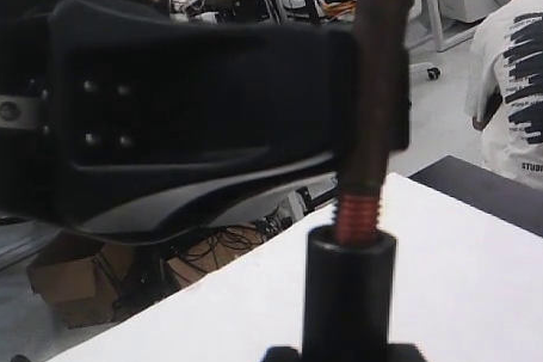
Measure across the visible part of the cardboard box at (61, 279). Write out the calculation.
True size: about 31.8 cm
Opposite edges: (28, 272), (120, 291)
Size in the image = sqrt((120 - 28)^2 + (291 - 272)^2) = 94 px
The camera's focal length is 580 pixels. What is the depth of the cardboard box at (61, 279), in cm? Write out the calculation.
Depth = focal length * true size / size in the image = 580 * 31.8 / 94 = 196.2 cm
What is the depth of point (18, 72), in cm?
14.0
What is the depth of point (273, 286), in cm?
65.8
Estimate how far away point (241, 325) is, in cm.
61.4
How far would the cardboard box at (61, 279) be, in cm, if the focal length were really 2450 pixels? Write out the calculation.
Depth = focal length * true size / size in the image = 2450 * 31.8 / 94 = 828.8 cm
